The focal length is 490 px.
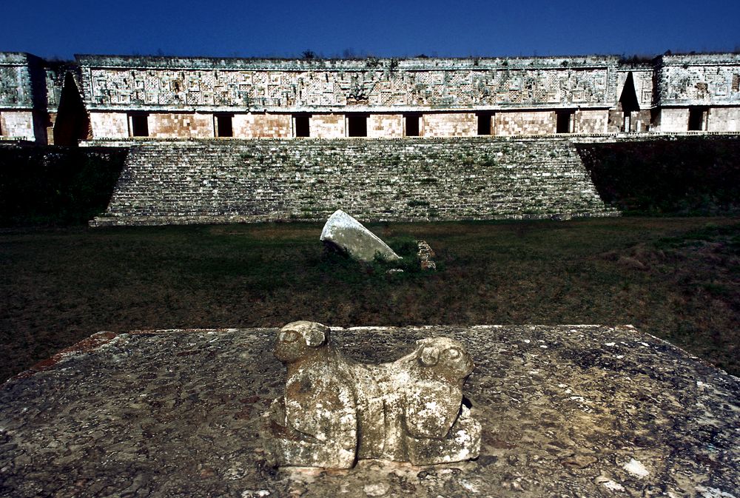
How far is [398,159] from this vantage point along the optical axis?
21781 mm

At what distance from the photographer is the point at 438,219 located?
1705 cm

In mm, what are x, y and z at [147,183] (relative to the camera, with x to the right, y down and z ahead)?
(-8808, -2579, 19234)

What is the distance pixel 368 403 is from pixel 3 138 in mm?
28302

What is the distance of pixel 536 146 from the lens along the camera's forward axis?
22625 millimetres

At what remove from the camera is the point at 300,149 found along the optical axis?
2241cm

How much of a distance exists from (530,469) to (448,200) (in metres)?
16.0

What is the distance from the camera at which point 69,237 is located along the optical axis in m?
14.1

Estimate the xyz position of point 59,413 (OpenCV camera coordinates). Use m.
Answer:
(-2.23, 1.18, 3.48)

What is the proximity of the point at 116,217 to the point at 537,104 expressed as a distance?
2130cm

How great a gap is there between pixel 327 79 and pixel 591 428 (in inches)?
993

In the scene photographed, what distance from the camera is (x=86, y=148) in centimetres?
2156

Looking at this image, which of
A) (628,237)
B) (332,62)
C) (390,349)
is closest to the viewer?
(390,349)

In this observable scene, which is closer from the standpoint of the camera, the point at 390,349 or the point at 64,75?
the point at 390,349

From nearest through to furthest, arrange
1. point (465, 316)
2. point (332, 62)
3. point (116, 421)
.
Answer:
point (116, 421) → point (465, 316) → point (332, 62)

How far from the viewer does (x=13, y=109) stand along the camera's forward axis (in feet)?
81.5

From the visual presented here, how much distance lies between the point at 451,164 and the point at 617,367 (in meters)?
17.9

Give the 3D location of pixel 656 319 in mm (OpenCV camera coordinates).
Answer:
(3792, 930, 6422)

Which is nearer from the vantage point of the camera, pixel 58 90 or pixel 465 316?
pixel 465 316

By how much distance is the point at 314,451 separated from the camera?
2.85m

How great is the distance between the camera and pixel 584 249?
11055 millimetres

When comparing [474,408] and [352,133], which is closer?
[474,408]

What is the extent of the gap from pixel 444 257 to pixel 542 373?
6.39 m
